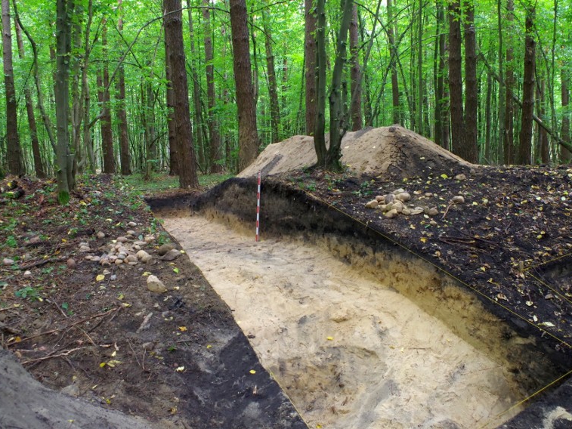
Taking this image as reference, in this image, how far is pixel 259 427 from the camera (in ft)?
8.85

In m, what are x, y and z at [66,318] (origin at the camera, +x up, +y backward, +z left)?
(-0.88, -3.25, 1.85)

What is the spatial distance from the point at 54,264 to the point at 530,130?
9.93 metres

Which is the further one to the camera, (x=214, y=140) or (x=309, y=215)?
(x=214, y=140)

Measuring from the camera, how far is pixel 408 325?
4020 mm

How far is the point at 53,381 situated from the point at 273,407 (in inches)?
60.7

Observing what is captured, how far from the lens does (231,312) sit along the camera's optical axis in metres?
4.01

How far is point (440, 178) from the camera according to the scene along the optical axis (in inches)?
239

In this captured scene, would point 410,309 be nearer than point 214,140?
Yes

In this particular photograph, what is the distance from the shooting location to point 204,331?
3.50m

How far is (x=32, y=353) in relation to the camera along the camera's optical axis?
282cm

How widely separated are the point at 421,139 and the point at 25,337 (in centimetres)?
660

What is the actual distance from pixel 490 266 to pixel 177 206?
769 centimetres

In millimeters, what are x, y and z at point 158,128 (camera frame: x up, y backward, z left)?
(4554, -20458, 6776)

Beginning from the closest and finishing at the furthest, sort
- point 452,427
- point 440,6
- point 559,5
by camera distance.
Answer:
point 452,427 → point 440,6 → point 559,5

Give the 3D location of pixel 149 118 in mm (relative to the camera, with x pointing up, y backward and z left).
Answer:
(4338, -17488, 6203)

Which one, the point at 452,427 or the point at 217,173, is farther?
the point at 217,173

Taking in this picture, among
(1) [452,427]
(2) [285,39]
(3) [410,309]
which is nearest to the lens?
(1) [452,427]

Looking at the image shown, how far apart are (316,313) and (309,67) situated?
28.8ft

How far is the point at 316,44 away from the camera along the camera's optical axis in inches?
249

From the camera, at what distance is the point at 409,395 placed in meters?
3.29

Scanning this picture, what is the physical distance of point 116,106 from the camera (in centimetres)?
1457

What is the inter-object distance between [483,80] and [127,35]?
16914mm
